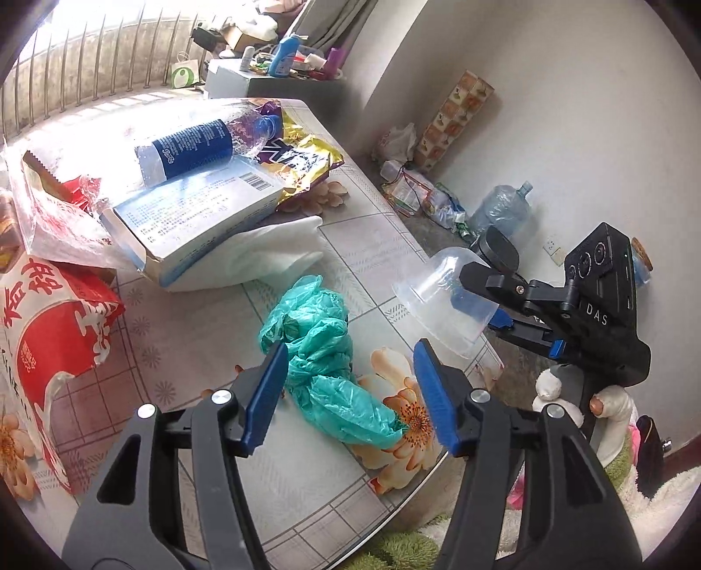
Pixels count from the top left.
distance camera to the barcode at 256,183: 0.212 m
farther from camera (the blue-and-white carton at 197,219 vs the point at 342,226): the point at 342,226
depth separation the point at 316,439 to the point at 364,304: 0.084 m
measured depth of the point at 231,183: 0.198 m
